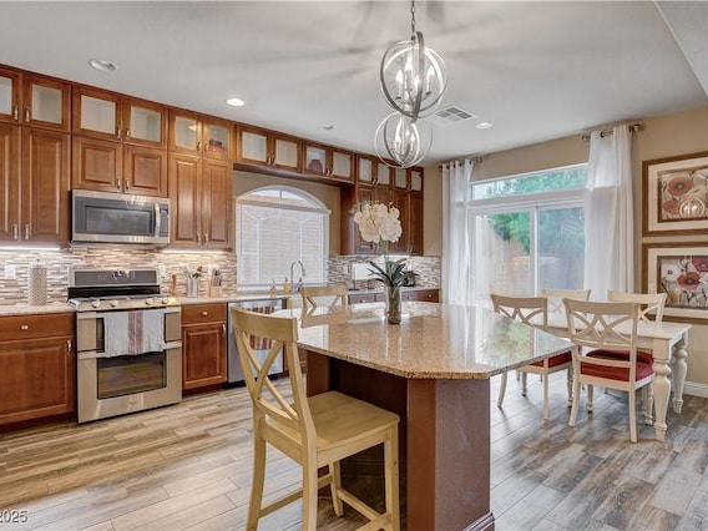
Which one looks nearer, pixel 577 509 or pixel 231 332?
pixel 577 509

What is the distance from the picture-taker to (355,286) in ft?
18.3

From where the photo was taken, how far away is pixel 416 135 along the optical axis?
2815 millimetres

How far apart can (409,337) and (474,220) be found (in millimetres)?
4304

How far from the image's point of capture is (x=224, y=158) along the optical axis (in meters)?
4.11

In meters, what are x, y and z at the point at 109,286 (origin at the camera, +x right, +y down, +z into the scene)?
(-2.16, 0.18, 3.53)

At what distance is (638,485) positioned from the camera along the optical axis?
7.30ft

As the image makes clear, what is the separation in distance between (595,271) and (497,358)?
3649 millimetres

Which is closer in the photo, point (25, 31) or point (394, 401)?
point (394, 401)

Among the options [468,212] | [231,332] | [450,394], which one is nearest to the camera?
[450,394]

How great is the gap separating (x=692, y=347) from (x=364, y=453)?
11.8ft

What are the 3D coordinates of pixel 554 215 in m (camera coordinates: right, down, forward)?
(2.47, -0.62, 4.92)

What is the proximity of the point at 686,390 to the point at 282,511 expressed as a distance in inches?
158

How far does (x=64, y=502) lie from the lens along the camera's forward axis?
2087mm

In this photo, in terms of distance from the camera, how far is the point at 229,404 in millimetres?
3535

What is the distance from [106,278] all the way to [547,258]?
4832 millimetres

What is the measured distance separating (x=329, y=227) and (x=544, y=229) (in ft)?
9.05

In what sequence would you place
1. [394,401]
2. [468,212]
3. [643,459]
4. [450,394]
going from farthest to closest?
[468,212] → [643,459] → [394,401] → [450,394]

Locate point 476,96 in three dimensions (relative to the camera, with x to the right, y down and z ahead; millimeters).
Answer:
(1084, -1489, 3518)

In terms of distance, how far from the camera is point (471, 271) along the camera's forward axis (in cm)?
566

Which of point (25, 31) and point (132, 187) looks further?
point (132, 187)

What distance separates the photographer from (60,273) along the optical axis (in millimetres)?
3402

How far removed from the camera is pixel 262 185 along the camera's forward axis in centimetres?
476
